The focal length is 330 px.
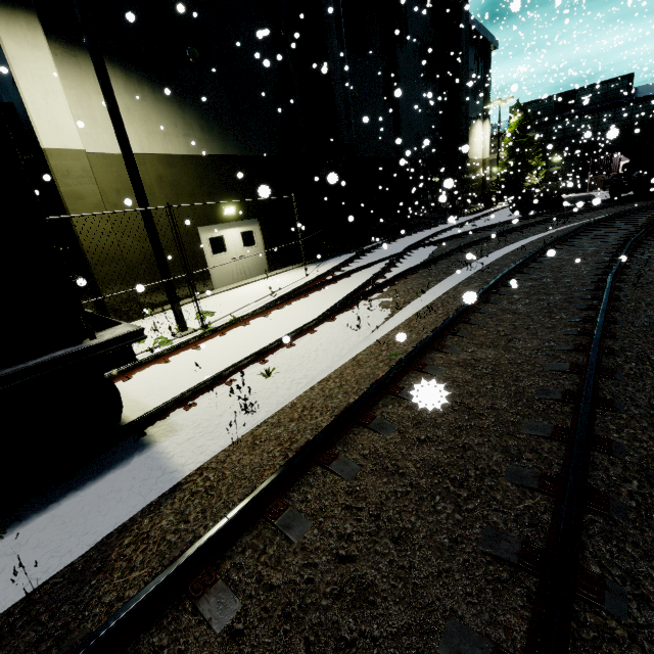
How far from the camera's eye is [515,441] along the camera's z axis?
10.6 ft

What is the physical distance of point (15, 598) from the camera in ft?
8.34

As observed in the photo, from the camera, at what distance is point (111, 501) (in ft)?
10.8

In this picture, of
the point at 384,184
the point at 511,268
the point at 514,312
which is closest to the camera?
the point at 514,312

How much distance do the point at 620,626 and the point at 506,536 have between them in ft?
2.15

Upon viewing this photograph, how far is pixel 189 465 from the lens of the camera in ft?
12.1

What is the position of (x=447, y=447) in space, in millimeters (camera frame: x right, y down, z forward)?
(1215, 1215, 3309)

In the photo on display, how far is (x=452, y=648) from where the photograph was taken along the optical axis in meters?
1.84

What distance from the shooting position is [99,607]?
2328 mm

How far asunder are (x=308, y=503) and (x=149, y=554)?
134 cm

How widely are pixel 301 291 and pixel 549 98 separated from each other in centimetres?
4397

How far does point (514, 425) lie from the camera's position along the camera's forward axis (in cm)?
345

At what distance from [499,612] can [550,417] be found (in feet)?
7.06

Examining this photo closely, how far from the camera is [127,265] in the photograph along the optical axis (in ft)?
35.4

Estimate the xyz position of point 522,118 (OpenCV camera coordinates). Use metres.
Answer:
(19.47, -20.79, 32.53)

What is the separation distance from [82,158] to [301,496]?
36.3 ft

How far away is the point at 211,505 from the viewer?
3.05 metres

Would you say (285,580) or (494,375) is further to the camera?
(494,375)

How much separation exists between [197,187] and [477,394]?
1228 centimetres

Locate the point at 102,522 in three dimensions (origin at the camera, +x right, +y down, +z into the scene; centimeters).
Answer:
(-211, 184, 308)

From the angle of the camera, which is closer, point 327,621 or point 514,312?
point 327,621

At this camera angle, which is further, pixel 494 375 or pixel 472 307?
pixel 472 307

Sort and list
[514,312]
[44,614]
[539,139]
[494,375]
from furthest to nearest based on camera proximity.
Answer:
[539,139]
[514,312]
[494,375]
[44,614]
